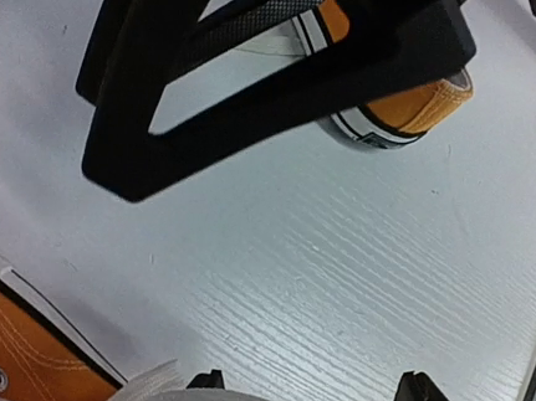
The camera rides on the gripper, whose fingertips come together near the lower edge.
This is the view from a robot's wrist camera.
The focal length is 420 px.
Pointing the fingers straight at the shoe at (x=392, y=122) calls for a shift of 0.037 m right and 0.021 m up.
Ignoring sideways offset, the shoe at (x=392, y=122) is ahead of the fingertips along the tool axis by 0.140 m.
